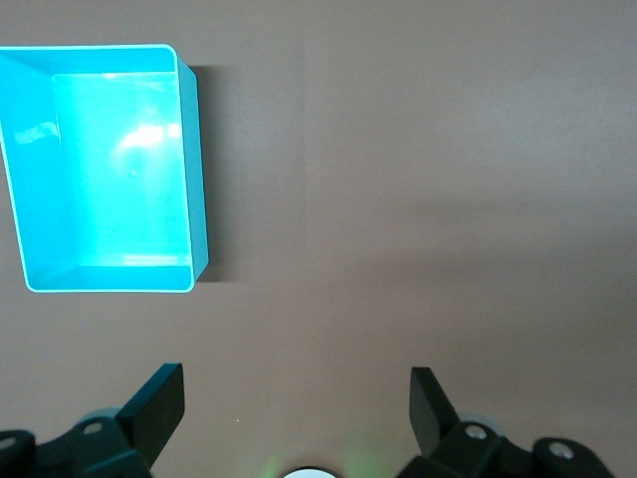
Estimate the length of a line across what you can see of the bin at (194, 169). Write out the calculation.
True size ≈ 32.7 cm
Edge pixels: (100, 45), (106, 290)
Size in the image = √((106 - 100)² + (290 - 45)²) = 245 px
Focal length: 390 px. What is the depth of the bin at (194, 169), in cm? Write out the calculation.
Depth = focal length × true size / size in the image = 390 × 32.7 / 245 = 52.1 cm
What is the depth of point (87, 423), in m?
0.11
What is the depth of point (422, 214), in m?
0.61
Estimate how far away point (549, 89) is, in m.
0.57
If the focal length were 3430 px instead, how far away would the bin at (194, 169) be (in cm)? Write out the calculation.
Depth = focal length × true size / size in the image = 3430 × 32.7 / 245 = 457.8 cm
